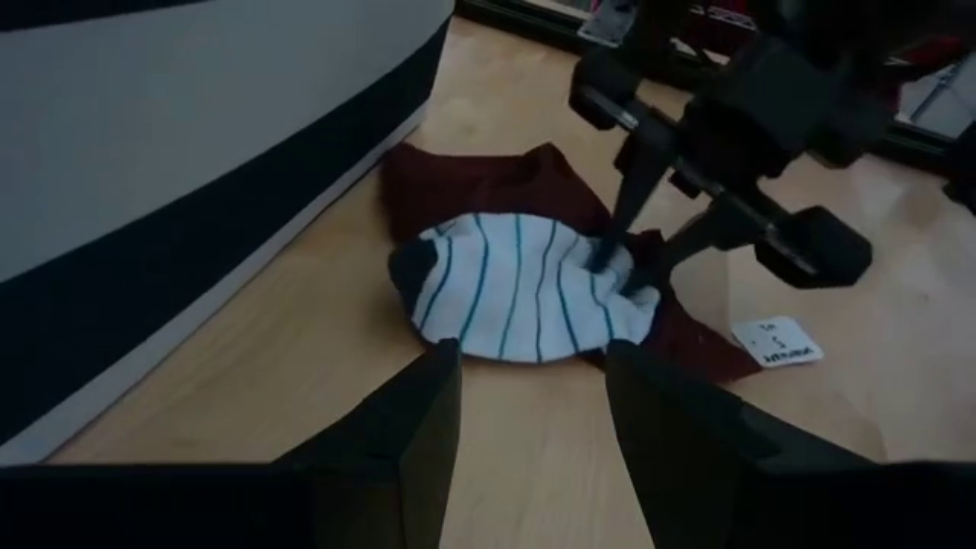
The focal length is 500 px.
| the sock at (519, 290) forward distance from tips along the gripper's pointing direction | 14.8 cm |
